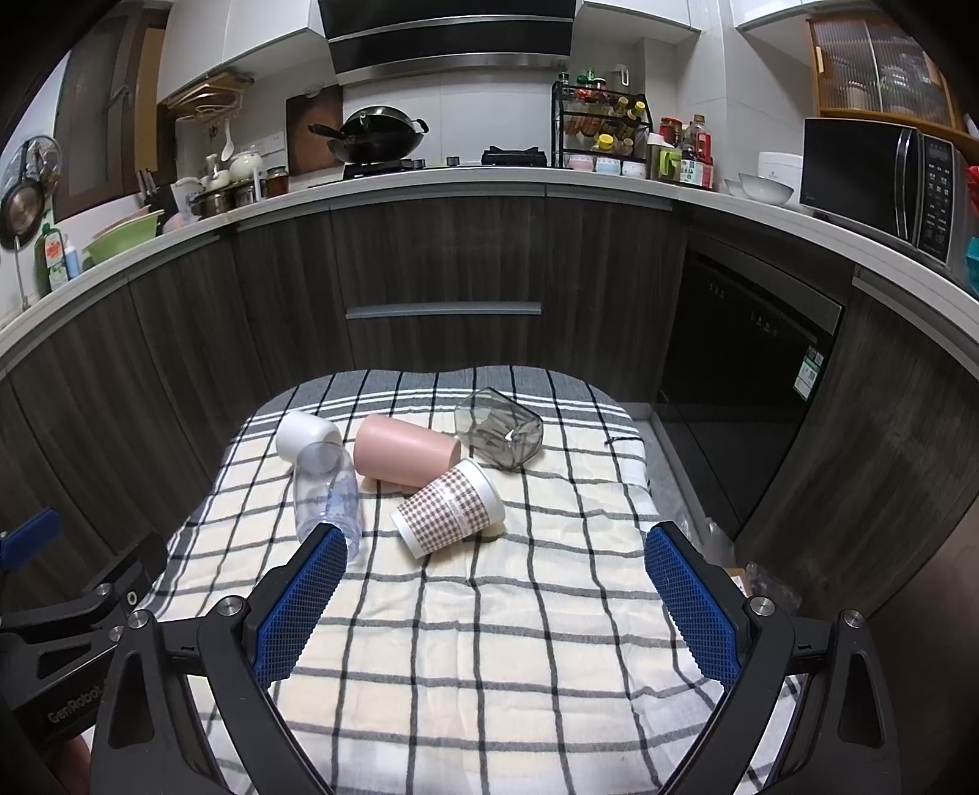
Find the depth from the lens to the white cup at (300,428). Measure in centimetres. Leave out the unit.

40.7

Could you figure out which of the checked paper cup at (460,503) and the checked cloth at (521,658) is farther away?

checked paper cup

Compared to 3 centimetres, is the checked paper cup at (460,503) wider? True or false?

true

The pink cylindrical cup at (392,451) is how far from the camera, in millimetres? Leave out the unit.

389

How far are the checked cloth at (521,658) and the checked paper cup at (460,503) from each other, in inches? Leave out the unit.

5.8

